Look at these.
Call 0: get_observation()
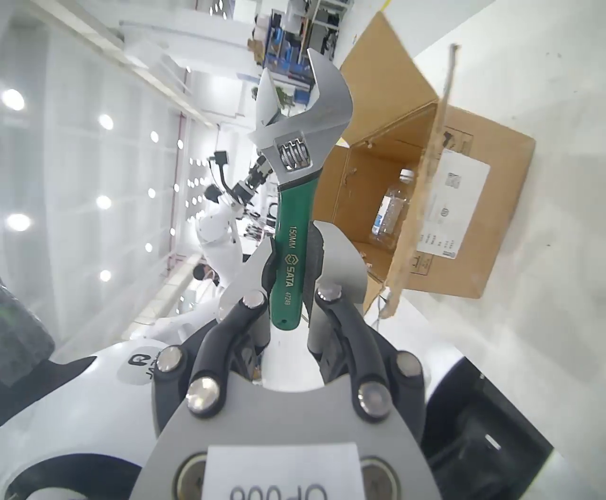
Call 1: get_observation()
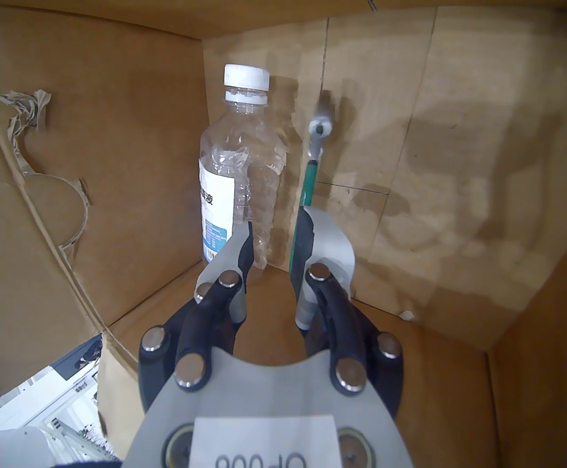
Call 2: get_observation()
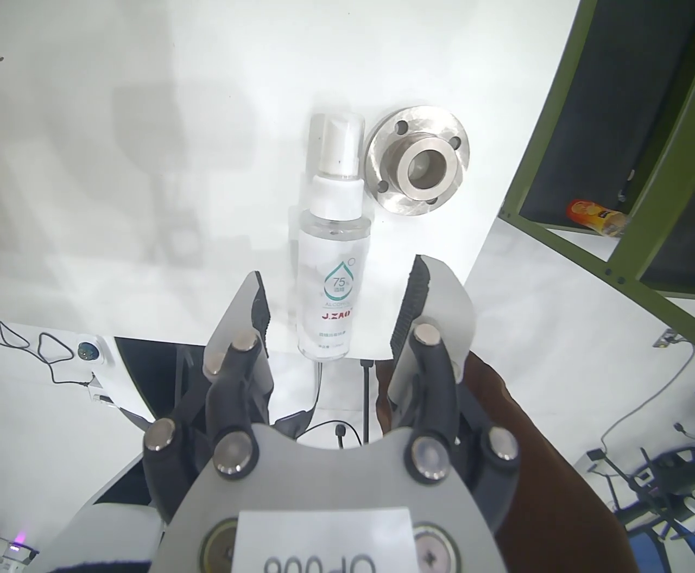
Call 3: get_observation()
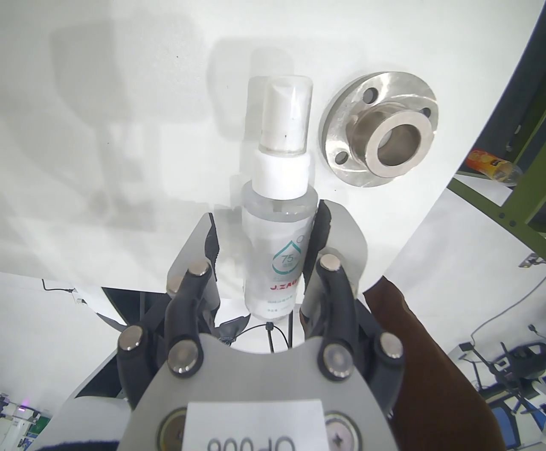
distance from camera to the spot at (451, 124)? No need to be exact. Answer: Roughly 0.1 metres.
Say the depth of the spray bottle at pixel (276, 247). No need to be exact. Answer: The spray bottle at pixel (276, 247) sits about 0.1 metres away.
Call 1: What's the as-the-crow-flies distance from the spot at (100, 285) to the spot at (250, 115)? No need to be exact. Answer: Looks like 0.2 metres.
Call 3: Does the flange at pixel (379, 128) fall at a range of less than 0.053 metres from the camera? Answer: no
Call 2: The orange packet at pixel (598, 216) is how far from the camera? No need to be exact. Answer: About 0.6 metres from the camera.
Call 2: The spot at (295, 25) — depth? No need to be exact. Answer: Depth: 0.1 metres.
